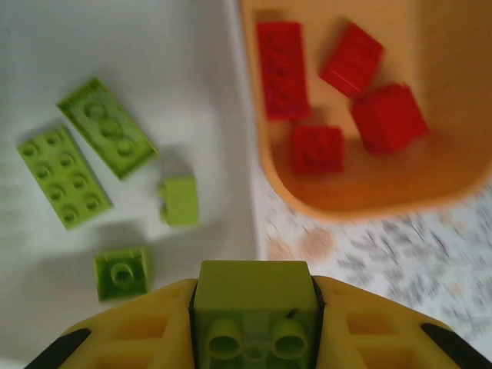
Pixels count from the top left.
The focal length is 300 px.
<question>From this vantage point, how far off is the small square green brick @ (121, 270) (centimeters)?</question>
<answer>That's 19.4 cm.</answer>
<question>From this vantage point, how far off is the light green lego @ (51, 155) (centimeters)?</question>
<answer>That's 19.4 cm.</answer>
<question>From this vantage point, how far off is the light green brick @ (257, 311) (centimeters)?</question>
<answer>That's 7.1 cm.</answer>
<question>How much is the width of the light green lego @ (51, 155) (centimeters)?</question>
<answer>Maybe 3.3 cm.</answer>
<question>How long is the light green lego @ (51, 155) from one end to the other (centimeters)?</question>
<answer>My estimate is 6.3 cm.</answer>
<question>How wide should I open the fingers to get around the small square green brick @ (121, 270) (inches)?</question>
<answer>It's about 1.3 in across.</answer>
